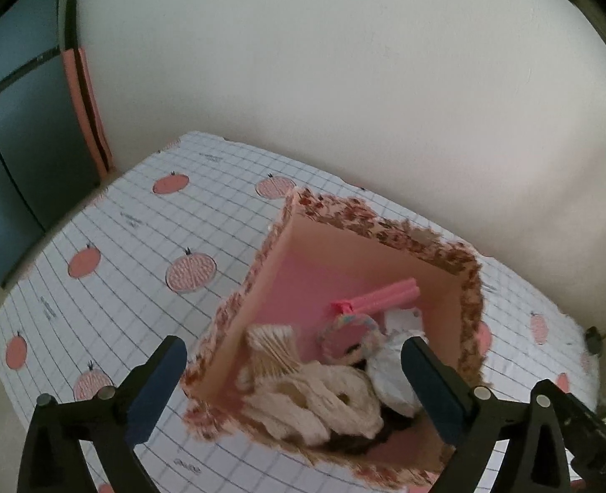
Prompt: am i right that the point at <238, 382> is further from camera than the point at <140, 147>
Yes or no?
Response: no

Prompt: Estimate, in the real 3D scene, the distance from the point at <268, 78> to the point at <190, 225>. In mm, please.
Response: about 357 mm

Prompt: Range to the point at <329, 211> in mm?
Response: about 282 mm

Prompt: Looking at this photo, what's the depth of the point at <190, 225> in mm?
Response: about 372 mm

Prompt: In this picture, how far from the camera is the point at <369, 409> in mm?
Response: about 191 mm

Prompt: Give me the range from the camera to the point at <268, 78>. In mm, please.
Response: about 463 mm

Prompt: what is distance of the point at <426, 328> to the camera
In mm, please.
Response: about 284 mm

